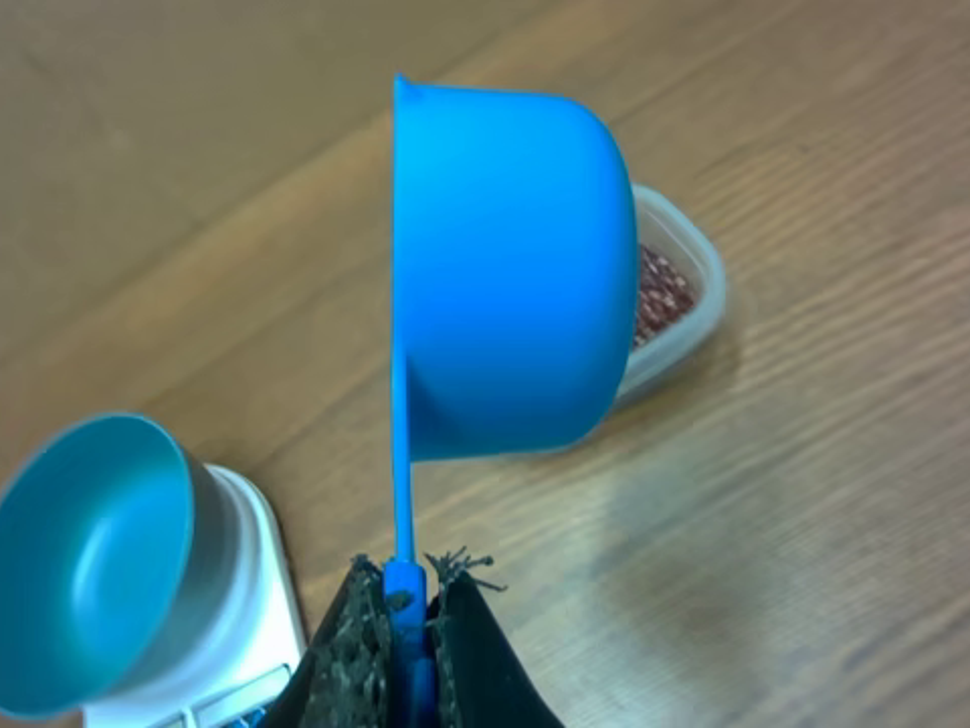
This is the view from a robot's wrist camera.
Q1. Along the approach direction, how far is the smaller blue handled plastic scoop past the fingertips? Answer in a sentence.
A1. Only counting the approach direction, the smaller blue handled plastic scoop is forward of the fingertip plane by 2.1 centimeters.

Q2. how far is the smaller blue handled plastic scoop off the gripper line vertically in the hand cam
Answer in a sentence.
A2. The end-effector-frame vertical offset from the gripper line to the smaller blue handled plastic scoop comes out to 3.8 centimeters up.

Q3. Does the smaller blue handled plastic scoop appear on the right-hand side relative to the gripper? (Y/N)
A3. Y

